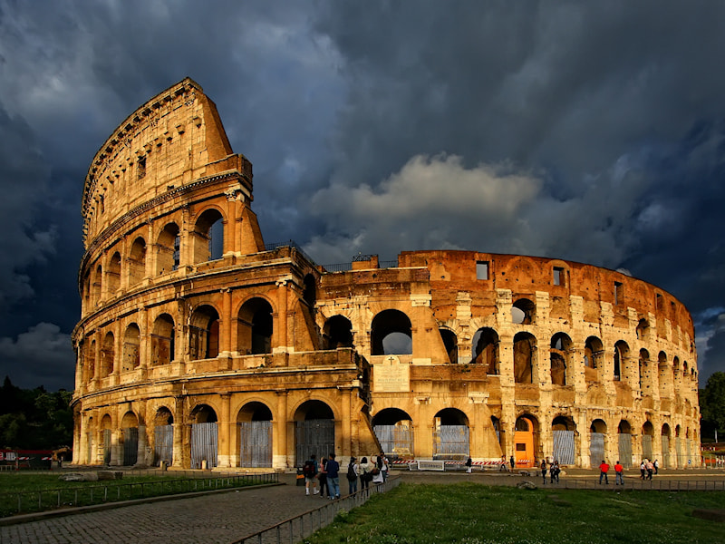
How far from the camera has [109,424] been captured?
39524mm

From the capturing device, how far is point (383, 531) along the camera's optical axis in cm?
1220

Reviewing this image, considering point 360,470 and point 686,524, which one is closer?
point 686,524

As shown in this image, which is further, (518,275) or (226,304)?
(518,275)

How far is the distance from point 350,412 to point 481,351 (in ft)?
50.2

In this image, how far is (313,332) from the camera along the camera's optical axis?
107ft

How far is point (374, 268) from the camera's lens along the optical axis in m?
38.2

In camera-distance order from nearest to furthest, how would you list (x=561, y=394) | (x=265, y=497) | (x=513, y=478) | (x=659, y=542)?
(x=659, y=542) < (x=265, y=497) < (x=513, y=478) < (x=561, y=394)

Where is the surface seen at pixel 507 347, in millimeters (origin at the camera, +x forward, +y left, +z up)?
(38790, -8766, -4562)

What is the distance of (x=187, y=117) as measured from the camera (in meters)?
38.2

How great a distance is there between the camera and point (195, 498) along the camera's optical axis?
61.0 feet

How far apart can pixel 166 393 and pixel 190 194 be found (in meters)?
10.9

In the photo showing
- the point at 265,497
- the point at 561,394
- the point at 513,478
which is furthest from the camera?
the point at 561,394

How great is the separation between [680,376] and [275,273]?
114ft

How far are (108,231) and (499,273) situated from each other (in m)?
25.2

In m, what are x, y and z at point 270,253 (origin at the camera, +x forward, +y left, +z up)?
(32.69, 4.62, 0.93)

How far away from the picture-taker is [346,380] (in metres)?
30.0

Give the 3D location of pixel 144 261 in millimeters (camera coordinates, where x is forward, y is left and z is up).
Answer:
(40291, 13439, 641)

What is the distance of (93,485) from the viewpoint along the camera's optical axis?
1946 centimetres

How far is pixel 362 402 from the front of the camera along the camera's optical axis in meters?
30.2

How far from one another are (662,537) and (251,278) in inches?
919

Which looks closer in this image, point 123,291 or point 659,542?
point 659,542

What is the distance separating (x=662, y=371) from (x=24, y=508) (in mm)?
44249
